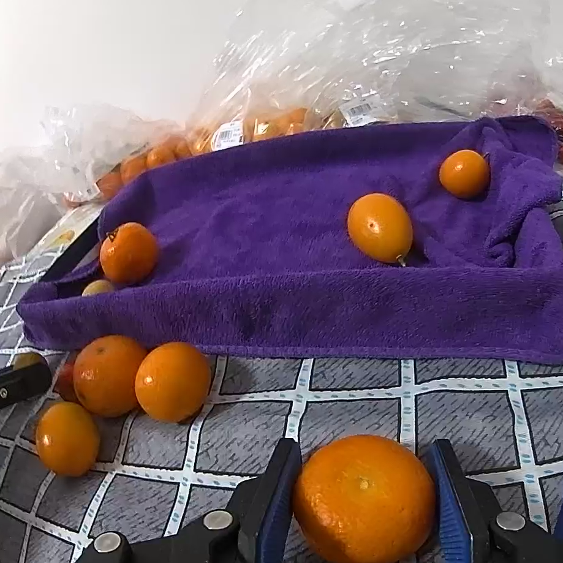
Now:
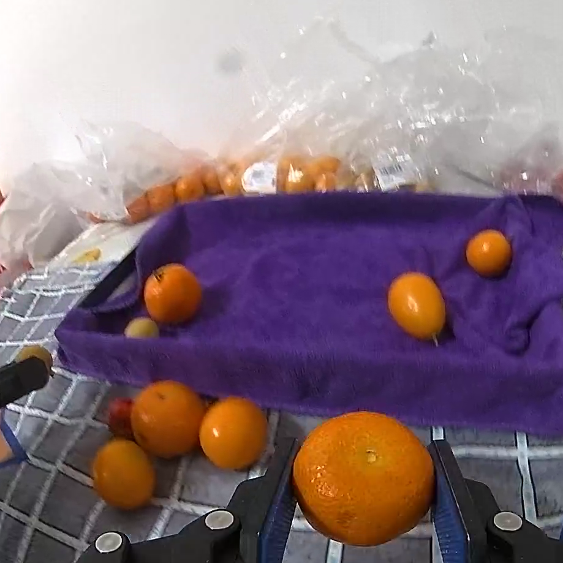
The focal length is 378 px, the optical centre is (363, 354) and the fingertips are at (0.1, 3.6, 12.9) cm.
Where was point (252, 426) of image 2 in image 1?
[190, 372]
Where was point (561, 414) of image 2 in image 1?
[557, 333]
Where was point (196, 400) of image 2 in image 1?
[139, 352]
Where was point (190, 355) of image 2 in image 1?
[132, 304]
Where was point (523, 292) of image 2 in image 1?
[503, 206]
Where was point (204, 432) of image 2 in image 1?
[138, 381]
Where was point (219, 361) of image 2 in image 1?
[160, 307]
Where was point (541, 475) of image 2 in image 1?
[538, 410]
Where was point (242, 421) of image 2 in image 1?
[179, 366]
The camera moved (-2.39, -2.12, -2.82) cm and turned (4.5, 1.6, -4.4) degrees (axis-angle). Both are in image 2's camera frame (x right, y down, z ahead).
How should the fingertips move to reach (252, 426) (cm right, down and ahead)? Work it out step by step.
Match in image 1: (190, 372)
Lens distortion: too large to triangulate
Depth by eye ≈ 16.4 cm
Right of the camera ≈ -5.1 cm
Down from the camera ≈ 3.3 cm
Offset = (right, down, depth) − fingertips = (-5.1, 3.3, 16.4) − (0.1, 3.6, 12.9) = (-5.2, -0.3, 3.5) cm
Between the fingers? no
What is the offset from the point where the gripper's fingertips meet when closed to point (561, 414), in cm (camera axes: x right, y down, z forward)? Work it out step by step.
Match in image 1: (557, 333)
Lens distortion: too large to triangulate
Depth by eye ≈ 16.3 cm
Right of the camera ≈ 9.6 cm
Down from the camera ≈ 2.9 cm
Offset = (right, down, depth) − fingertips = (9.6, 2.9, 16.3) − (0.1, 3.6, 12.9) = (9.5, -0.7, 3.4) cm
Between the fingers? no
